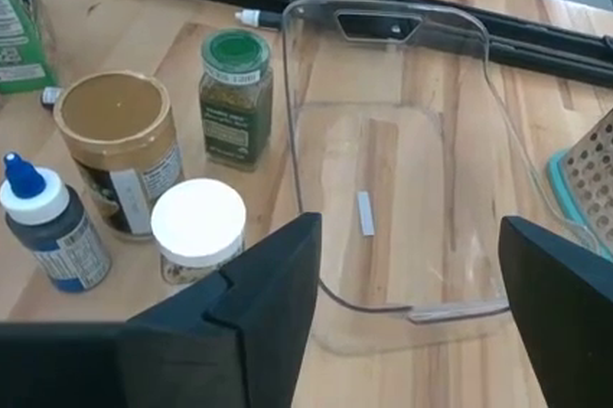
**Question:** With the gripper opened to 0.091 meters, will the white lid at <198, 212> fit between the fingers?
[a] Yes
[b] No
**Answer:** [a]

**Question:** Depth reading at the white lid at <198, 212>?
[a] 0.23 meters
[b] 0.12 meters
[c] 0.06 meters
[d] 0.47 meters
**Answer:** [a]

